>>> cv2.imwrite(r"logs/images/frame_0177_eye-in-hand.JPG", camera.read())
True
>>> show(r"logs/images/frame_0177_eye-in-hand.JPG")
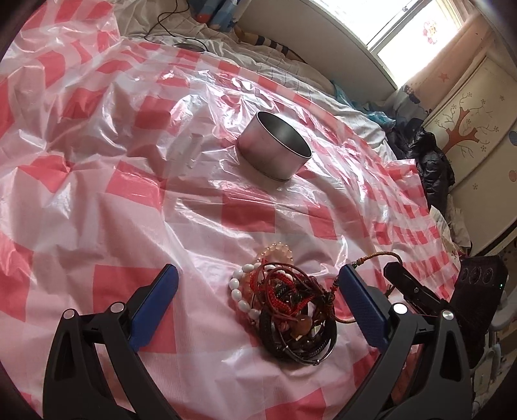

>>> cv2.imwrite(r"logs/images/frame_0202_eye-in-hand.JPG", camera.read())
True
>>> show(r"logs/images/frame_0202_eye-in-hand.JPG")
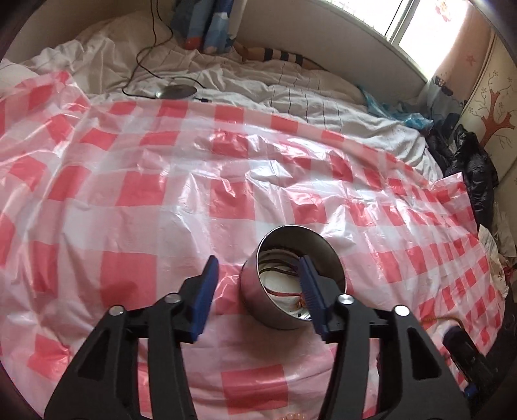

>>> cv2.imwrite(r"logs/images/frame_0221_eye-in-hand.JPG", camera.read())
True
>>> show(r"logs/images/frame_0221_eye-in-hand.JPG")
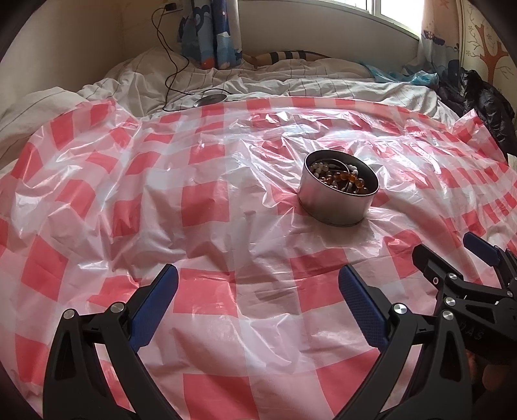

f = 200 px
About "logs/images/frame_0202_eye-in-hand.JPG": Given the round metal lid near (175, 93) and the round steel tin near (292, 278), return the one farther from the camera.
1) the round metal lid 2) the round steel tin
1)
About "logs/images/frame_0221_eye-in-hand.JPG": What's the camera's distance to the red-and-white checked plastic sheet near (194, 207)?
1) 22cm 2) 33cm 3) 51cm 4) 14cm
1)
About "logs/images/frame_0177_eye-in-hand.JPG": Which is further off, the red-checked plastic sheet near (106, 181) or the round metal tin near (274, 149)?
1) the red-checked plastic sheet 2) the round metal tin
2)
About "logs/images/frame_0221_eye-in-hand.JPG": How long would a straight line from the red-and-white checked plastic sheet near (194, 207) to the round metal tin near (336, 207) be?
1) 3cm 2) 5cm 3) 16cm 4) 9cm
3)
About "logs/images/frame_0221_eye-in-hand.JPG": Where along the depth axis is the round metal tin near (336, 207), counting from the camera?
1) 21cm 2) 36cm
1)
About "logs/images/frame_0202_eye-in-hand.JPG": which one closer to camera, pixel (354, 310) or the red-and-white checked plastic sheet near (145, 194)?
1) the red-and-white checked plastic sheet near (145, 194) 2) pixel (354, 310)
2)
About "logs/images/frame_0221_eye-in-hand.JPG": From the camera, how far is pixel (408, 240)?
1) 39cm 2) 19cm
2)
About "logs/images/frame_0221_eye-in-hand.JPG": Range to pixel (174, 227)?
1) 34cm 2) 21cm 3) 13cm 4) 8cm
2)
